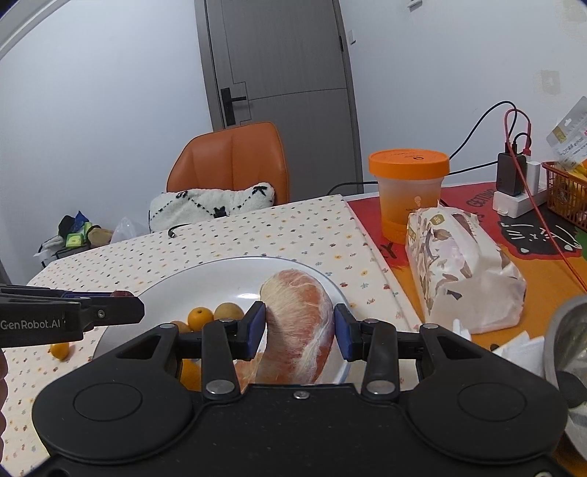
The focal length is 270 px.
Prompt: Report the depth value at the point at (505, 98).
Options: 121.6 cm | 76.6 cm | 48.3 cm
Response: 48.3 cm

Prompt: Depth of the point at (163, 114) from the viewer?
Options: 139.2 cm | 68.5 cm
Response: 139.2 cm

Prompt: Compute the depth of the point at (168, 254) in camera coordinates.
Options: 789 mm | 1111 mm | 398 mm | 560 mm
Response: 398 mm

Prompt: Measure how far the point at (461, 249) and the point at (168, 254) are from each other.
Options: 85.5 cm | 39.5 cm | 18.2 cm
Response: 39.5 cm

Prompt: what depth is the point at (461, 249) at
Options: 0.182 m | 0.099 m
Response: 0.182 m

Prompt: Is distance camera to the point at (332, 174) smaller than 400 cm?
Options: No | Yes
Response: Yes

